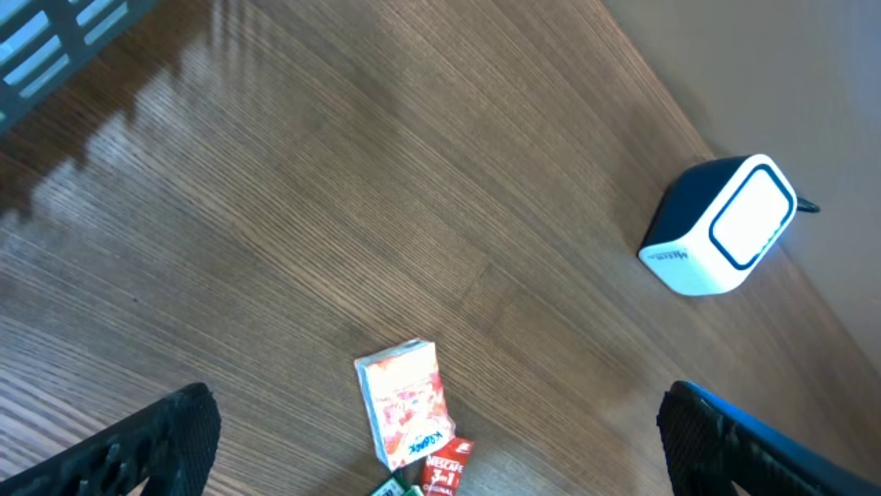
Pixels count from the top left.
### If the photo were cut vertically halfway between the red packet at <445, 463> and the white barcode scanner, would the red packet at <445, 463> be on the right or left piece?
Left.

### Would a hand coming straight in from the left edge of the frame pass the white barcode scanner's horizontal position before reaching the red packet at <445, 463>'s?
No.

